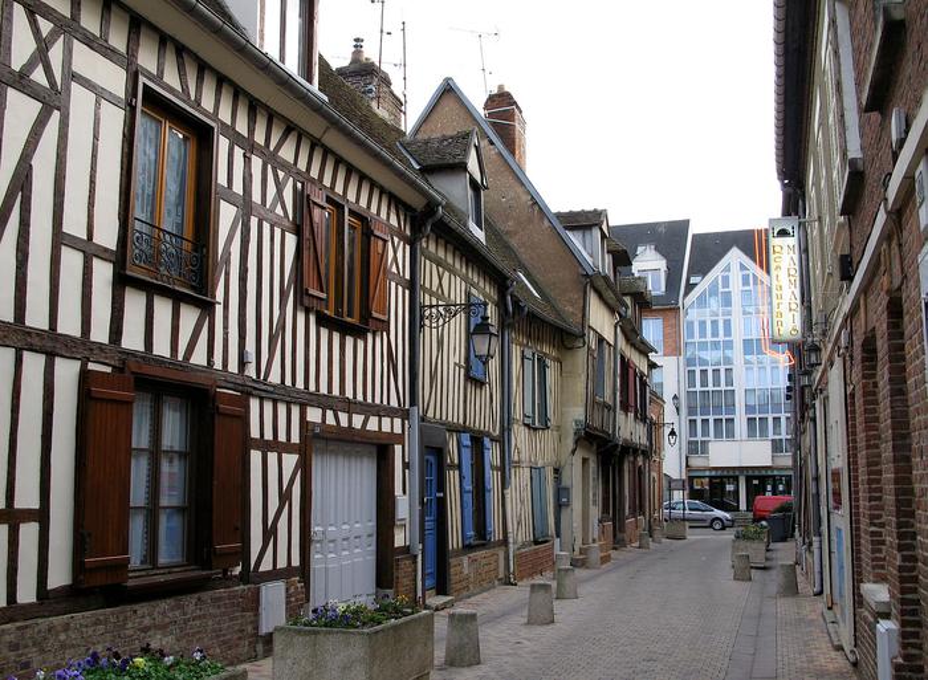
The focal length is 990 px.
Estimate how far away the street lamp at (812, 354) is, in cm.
1191.0
